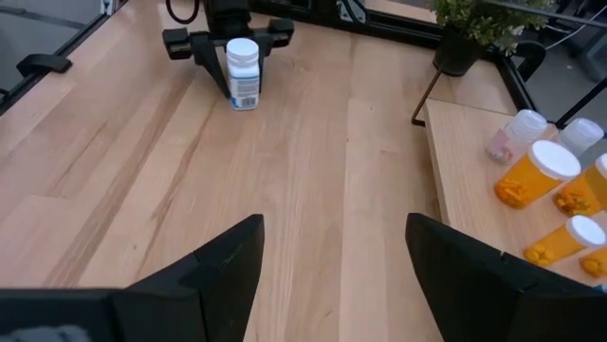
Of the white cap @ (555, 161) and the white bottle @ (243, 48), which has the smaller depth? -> Looks like the white cap.
